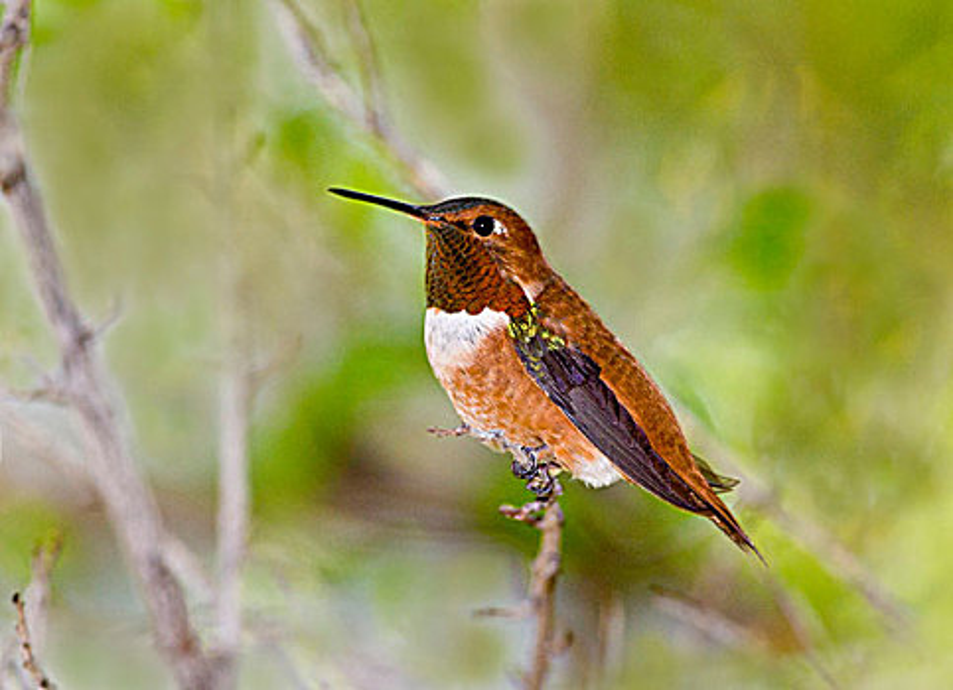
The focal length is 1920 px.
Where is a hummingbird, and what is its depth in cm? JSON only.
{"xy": [545, 365], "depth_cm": 26.5}
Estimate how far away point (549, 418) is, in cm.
27.3
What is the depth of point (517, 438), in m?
0.277
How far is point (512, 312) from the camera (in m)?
0.270
